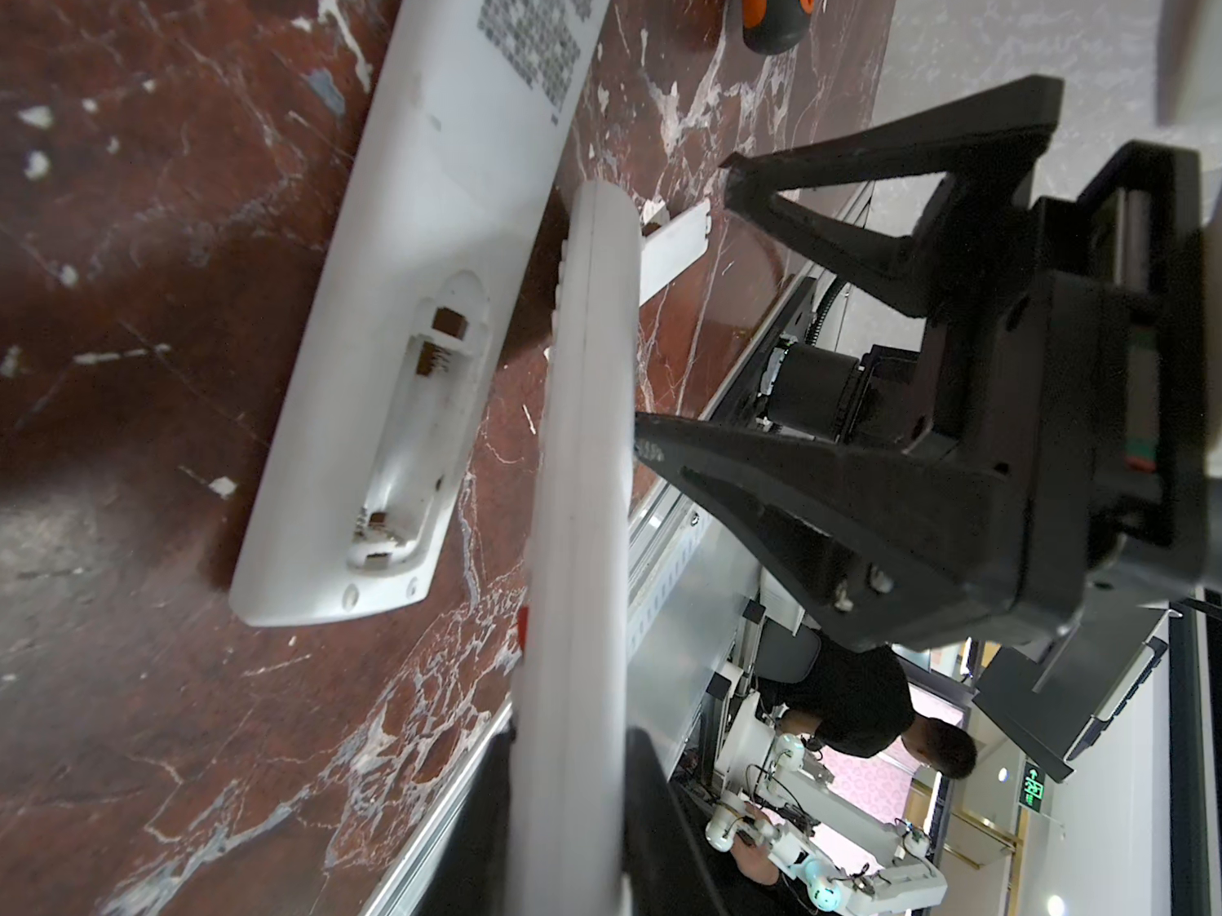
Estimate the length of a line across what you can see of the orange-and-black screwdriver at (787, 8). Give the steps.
Physical span ≈ 2.9 cm
Edges: (741, 8), (816, 8)
Span in pixels = 816 − 741 = 75 px
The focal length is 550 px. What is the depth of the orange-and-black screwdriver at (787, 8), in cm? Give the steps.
Distance from the camera = focal length × physical span / span in pixels = 550 × 2.9 / 75 = 21.3 cm
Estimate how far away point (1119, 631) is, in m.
0.588
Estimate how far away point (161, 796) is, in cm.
12.7
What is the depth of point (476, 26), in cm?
11.1
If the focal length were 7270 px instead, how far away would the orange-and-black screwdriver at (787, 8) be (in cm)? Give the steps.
Distance from the camera = focal length × physical span / span in pixels = 7270 × 2.9 / 75 = 281.1 cm
